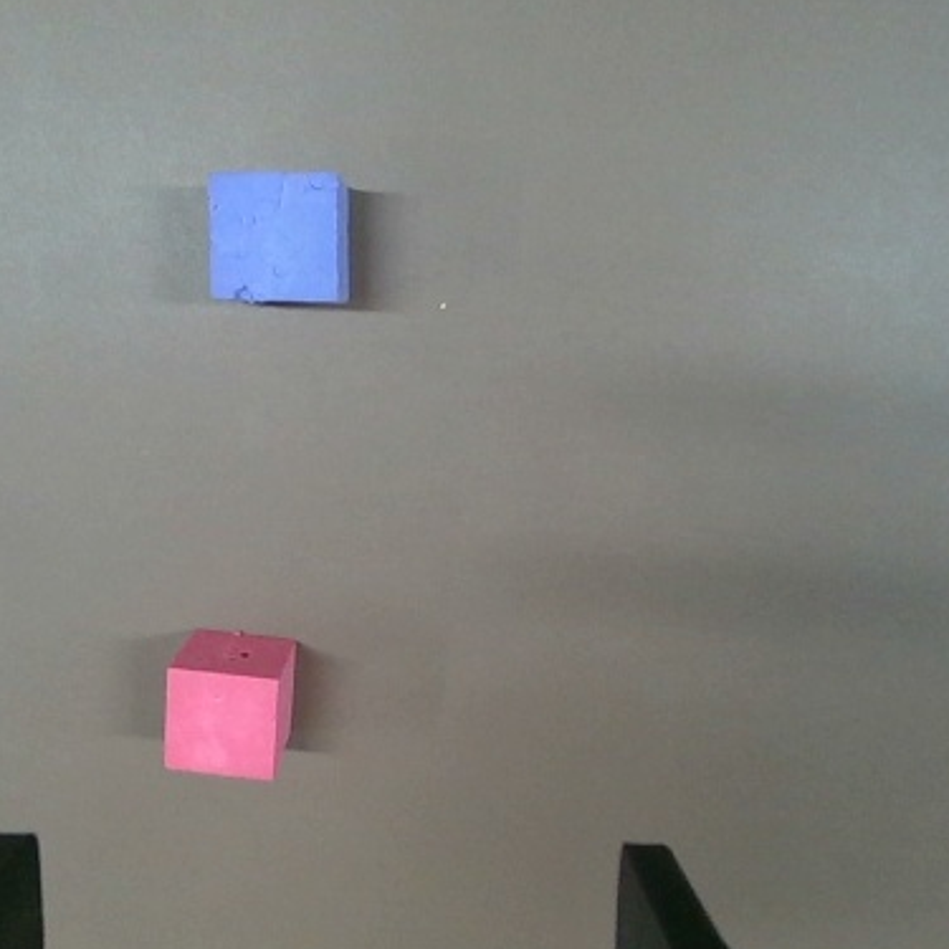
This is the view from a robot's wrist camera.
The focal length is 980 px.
Q: Toward which side of the image, left or right, must the pinkish-red cube near <229, 702> move to be horizontally centred?
A: right
Q: Does the gripper lie to the left of the purple-blue cube near <274, 239>?
A: no
Q: Down or up: in the picture, where is the purple-blue cube near <274, 239> compared with the pinkish-red cube near <229, 702>?
A: up
Q: Advancing 60 cm: do the gripper fingertips stop short of the pinkish-red cube near <229, 702>?
A: no
Q: Along the gripper's pointing axis, does a displacement of 43 cm leave the fingertips short of the plane level with the purple-blue cube near <274, 239>?
A: no
